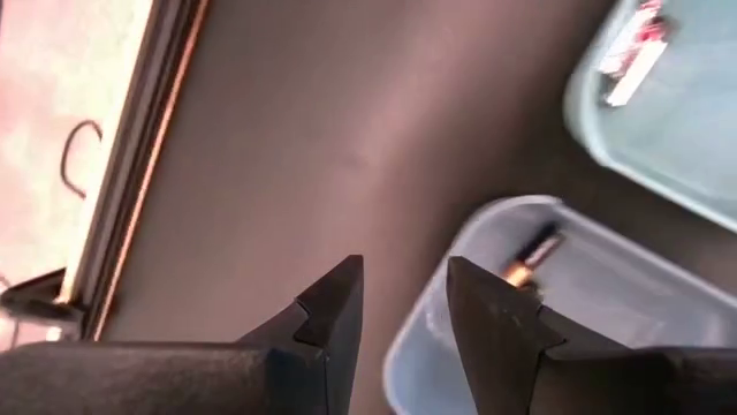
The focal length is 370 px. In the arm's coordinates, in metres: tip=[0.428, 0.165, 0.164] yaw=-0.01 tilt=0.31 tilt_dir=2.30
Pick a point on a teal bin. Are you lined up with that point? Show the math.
Teal bin: at (661, 138)
Spot straight below the gripper: (434, 212)
Offset right in the picture ≈ 0.133 m
Offset up in the picture ≈ 0.048 m
Picture right, in the arm's axes = (cos(yaw), sin(yaw)) = (cos(-0.01), sin(-0.01)) = (1.000, -0.010)
Picture up, in the arm's axes = (-sin(yaw), cos(yaw)) = (0.010, 1.000)
Move = offset right × picture right + offset up × picture up = 0.133 × (1.000, -0.010) + 0.048 × (0.010, 1.000) = (0.133, 0.047) m
New position = tip + move = (0.428, 0.165) + (0.133, 0.047) = (0.561, 0.212) m
Distance to move = √(0.133² + 0.047²) = 0.141 m
Lined up (within 0.02 m)? 0.141 ≥ 0.02, so no
